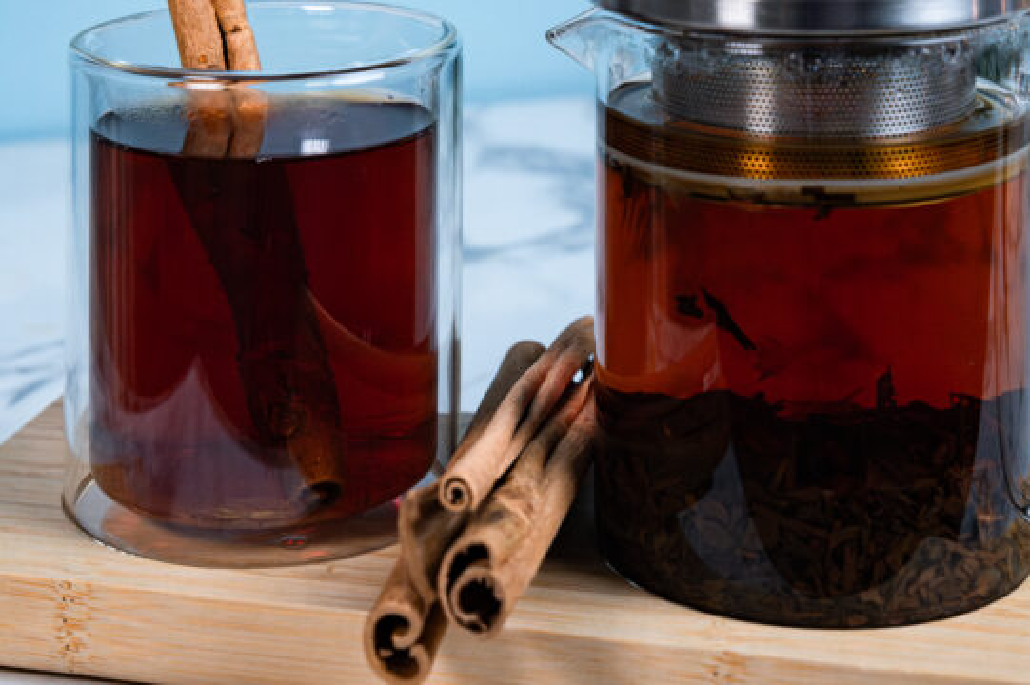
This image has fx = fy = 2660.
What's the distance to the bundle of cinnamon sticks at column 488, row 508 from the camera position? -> 524 mm.
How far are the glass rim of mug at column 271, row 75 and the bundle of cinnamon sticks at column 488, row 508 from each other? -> 97 mm.
